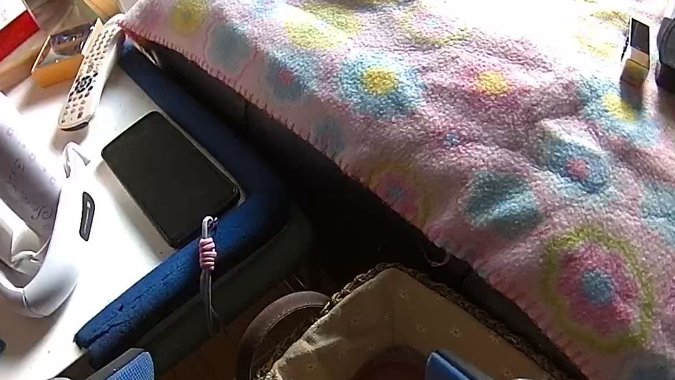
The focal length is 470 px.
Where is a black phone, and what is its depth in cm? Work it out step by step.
Location: (169, 177)
Opposite edges: (135, 202), (202, 149)
Apparent span = sqrt((202 - 135)^2 + (202 - 149)^2) = 85 px
True span ≈ 7.7 cm
Distance from the camera = focal length * true span / apparent span = 470 * 7.7 / 85 = 42.6 cm
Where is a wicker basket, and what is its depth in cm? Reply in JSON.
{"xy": [388, 296], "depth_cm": 31.9}
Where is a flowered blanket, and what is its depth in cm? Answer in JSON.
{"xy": [475, 90], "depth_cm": 28.6}
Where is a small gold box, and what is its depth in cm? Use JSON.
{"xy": [635, 49], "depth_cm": 25.5}
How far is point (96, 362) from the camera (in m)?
0.345
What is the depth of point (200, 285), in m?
0.357
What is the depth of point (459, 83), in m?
0.293
